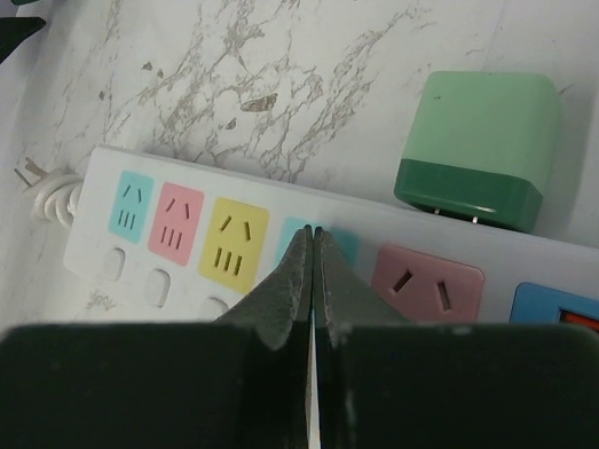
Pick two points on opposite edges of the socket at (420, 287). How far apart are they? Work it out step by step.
Real span ≈ 3.3 cm
Edges: (373, 274), (479, 304)
Apparent span = sqrt((479 - 373)^2 + (304 - 274)^2) = 110 px
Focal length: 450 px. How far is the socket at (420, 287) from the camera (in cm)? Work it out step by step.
Distance from the camera = focal length * real span / apparent span = 450 * 3.3 / 110 = 13.5 cm
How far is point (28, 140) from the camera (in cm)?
42.7
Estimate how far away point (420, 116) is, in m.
0.15
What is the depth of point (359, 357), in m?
0.03
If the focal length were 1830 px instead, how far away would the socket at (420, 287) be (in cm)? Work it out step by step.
Distance from the camera = focal length * real span / apparent span = 1830 * 3.3 / 110 = 54.9 cm
